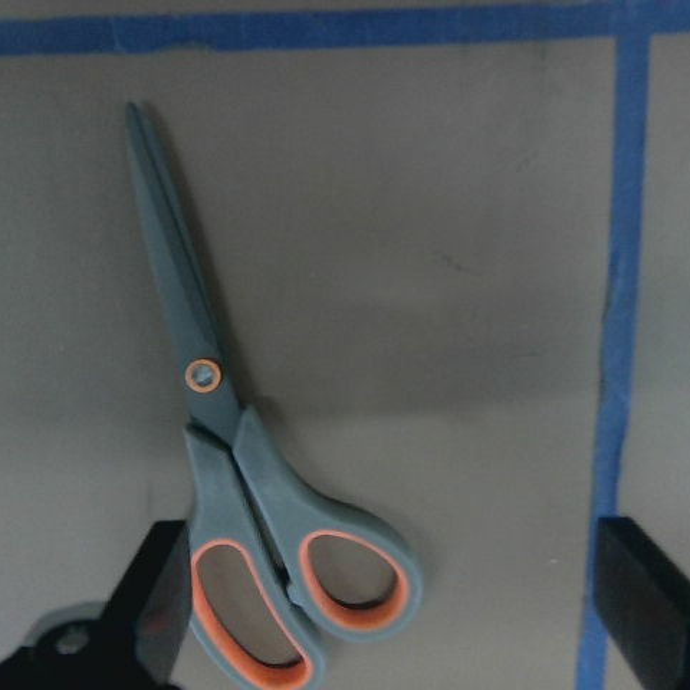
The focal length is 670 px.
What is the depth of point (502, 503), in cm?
22.2
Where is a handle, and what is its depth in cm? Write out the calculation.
Pixel: (298, 516)
Edge pixels: (247, 484), (408, 621)
Apparent span = √((408 − 247)² + (621 − 484)²) = 211 px
Actual span ≈ 7.1 cm
Depth = focal length × actual span ÷ apparent span = 670 × 7.1 ÷ 211 = 22.5 cm
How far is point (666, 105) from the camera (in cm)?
19.3
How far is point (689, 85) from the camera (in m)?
0.191
